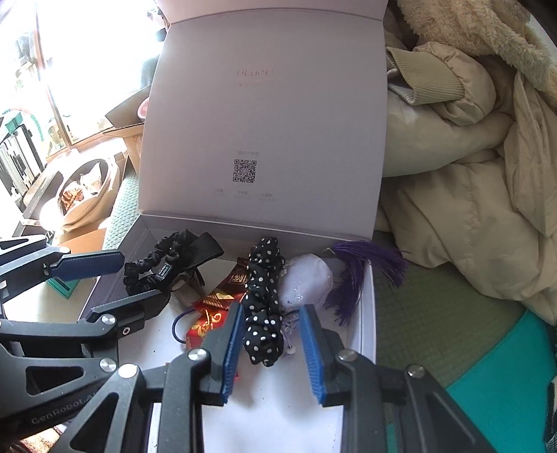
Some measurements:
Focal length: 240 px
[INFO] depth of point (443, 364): 15.8cm.
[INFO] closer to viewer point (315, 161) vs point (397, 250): Point (315, 161).
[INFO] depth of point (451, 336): 17.7cm.
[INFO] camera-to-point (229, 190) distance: 19.4cm.
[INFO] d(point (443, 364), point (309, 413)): 14.2cm.
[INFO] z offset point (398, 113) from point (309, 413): 3.4cm.
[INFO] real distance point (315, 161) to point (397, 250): 15.5cm.
